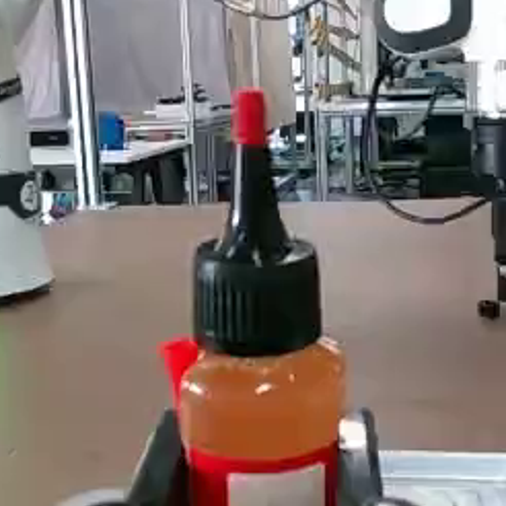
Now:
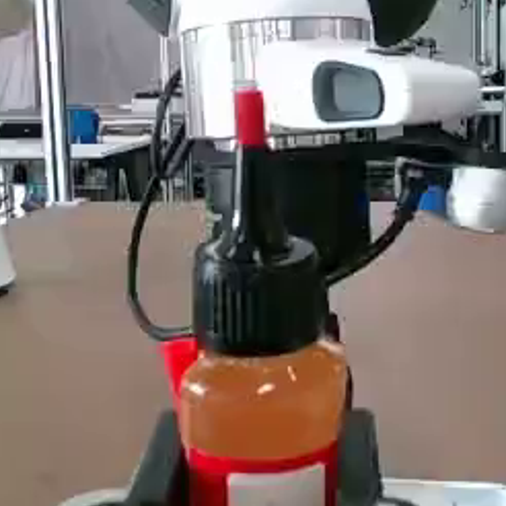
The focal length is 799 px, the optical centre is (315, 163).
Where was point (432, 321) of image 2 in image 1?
[451, 311]
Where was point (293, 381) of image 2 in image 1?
moved
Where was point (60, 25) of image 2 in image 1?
[87, 35]
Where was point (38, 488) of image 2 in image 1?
[87, 464]
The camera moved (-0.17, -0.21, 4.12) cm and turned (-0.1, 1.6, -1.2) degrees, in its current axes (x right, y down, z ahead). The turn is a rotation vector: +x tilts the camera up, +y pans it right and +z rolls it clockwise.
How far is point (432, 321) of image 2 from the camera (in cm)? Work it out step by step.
Match in image 1: (451, 311)
Lens distortion: small
With the camera's turn undone = (451, 311) rotated by (0.1, -1.6, 1.2) degrees = (425, 311)
Parallax in y = 311 − 321 = -10 px
Pixels from centre = 311 − 163 = 148 px
Depth = (focal length × move down − pixels from centre × move ahead) ÷ parallax = (799 × (-0.21) − 148 × 4.12) ÷ (-10) = (-167.79 − 609.76) ÷ (-10) = -777.55 ÷ (-10) = 77.8 cm
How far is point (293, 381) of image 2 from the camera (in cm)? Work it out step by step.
Match in image 1: it moved, so can't triangulate
Estimated depth ≈ 12.3 cm
